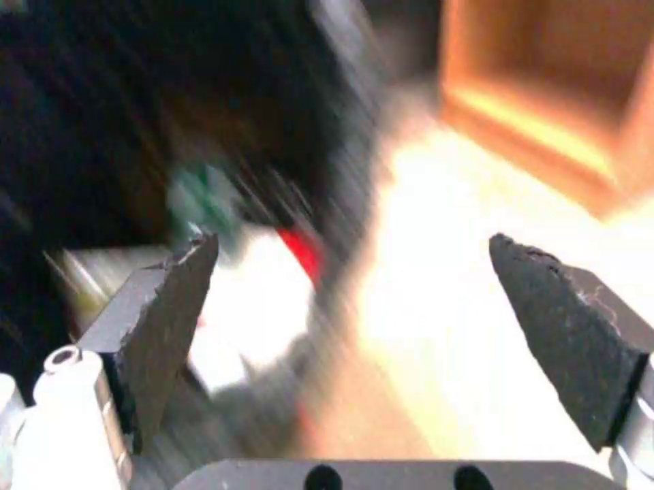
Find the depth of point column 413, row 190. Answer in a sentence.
Along the camera's viewing axis, point column 413, row 190 is 67.9 centimetres out.

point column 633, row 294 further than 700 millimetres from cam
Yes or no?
no

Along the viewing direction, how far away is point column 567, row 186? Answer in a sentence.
The depth of point column 567, row 186 is 59.0 centimetres.

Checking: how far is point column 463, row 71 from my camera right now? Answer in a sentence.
The distance from the camera to point column 463, row 71 is 76.7 centimetres.

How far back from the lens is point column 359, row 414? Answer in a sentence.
From the viewpoint of this photo, point column 359, row 414 is 39.7 centimetres away.

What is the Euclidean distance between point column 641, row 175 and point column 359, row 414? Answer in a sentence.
The straight-line distance between point column 641, row 175 and point column 359, row 414 is 51.6 centimetres.

